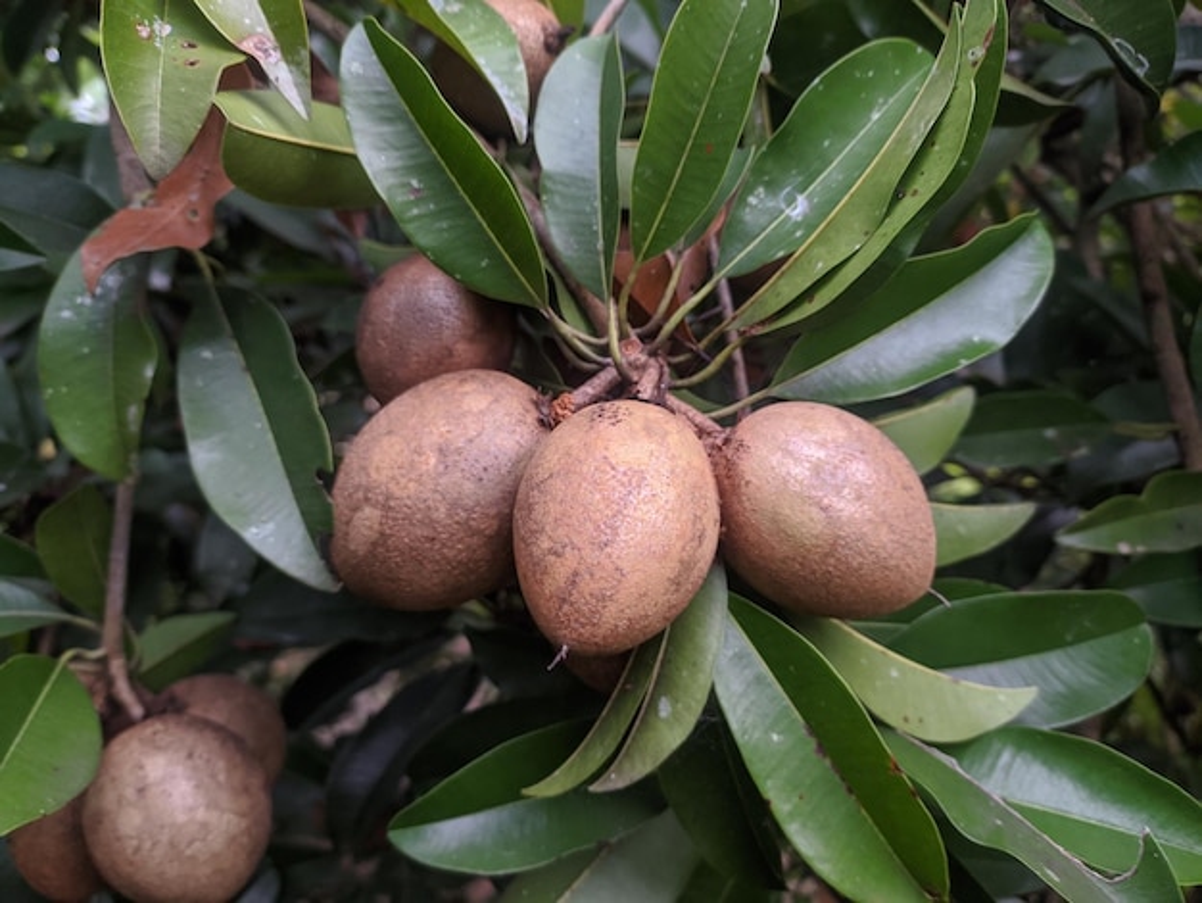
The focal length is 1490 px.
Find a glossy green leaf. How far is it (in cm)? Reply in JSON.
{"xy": [254, 433], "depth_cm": 47.0}
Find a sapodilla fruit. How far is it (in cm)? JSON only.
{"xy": [615, 527], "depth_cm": 38.0}
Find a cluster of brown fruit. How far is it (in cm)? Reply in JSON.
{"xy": [607, 494], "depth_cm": 38.2}
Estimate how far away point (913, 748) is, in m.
0.44
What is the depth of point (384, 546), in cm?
41.3
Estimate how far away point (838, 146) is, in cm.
44.6
